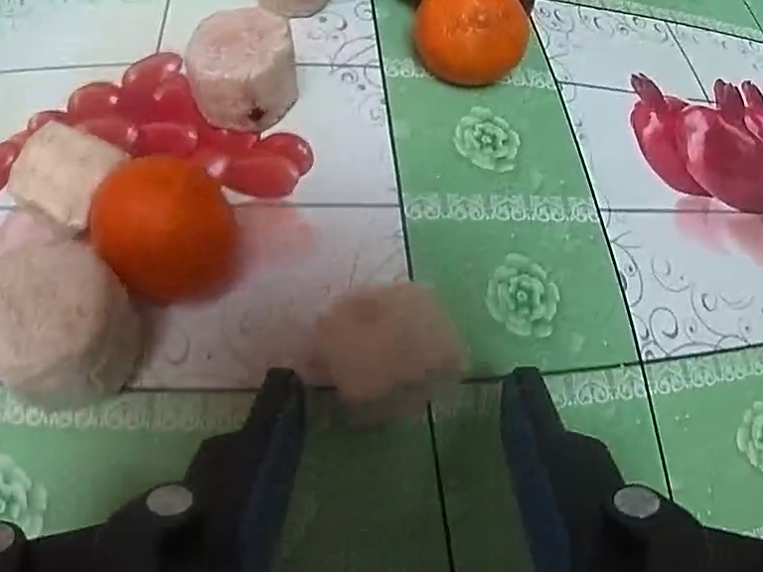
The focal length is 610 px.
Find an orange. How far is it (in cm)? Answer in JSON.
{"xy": [162, 225], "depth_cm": 11.3}
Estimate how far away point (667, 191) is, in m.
0.18
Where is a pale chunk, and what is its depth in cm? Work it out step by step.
Pixel: (387, 345)
Opposite edges: (333, 389), (444, 305)
Size in the image = sqrt((444 - 333)^2 + (389 - 305)^2) = 139 px
Real size: about 2.9 cm
Depth = focal length * real size / size in the image = 610 * 2.9 / 139 = 12.7 cm
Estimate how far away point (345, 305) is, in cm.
12.6
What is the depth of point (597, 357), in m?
0.14
